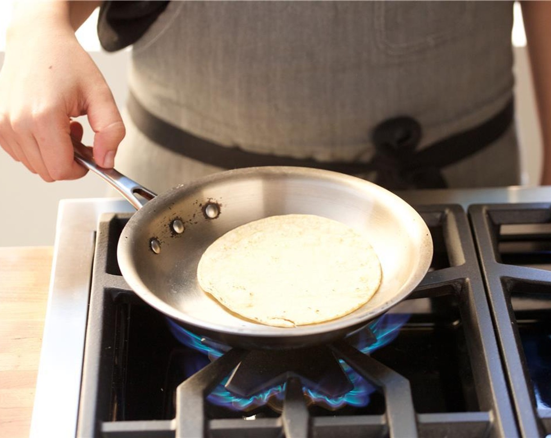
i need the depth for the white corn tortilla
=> Approximately 87 centimeters.
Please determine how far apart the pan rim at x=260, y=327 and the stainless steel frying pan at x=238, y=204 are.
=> Approximately 16 centimeters.
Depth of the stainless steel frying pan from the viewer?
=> Approximately 92 centimeters.
